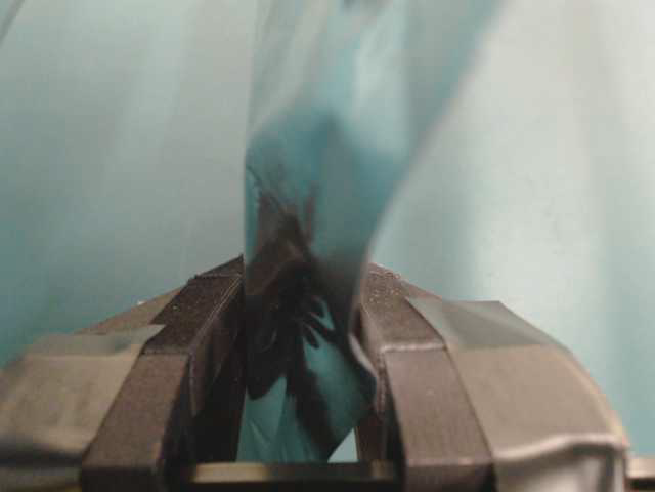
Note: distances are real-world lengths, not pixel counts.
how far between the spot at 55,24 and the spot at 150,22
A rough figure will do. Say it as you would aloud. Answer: three centimetres
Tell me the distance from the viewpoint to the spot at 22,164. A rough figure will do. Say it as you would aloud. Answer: sixteen centimetres
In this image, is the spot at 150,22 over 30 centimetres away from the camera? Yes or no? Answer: no
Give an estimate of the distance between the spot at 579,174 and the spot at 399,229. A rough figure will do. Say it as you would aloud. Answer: five centimetres
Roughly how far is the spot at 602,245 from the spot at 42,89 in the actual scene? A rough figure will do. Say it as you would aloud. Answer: fifteen centimetres
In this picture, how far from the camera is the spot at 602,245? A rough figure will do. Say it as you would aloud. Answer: seventeen centimetres
